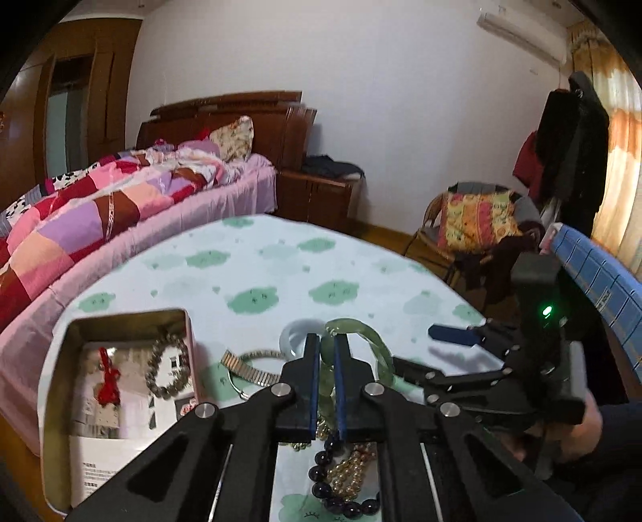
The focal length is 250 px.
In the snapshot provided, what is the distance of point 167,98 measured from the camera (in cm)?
172.2

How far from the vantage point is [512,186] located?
1.402 m

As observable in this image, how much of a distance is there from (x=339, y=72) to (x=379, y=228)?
1.319 meters

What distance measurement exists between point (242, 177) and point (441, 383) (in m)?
1.493

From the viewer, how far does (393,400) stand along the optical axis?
7.0 cm

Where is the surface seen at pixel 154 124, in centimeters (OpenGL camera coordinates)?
(-174.6, 157.3, -172.6)

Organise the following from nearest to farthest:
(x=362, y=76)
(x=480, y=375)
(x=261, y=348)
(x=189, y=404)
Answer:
(x=480, y=375), (x=189, y=404), (x=261, y=348), (x=362, y=76)

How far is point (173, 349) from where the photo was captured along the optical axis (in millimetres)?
209

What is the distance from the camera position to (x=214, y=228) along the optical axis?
414 mm

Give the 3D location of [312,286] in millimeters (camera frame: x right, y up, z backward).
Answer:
(-15, -13, -330)

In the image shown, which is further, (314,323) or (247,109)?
(247,109)

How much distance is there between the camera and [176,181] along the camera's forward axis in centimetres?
96.5

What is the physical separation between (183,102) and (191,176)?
4.698 ft

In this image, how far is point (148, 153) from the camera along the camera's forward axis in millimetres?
1165

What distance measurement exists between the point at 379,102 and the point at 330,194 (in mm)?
830

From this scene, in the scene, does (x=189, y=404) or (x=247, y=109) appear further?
(x=247, y=109)

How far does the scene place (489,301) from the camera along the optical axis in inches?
34.85
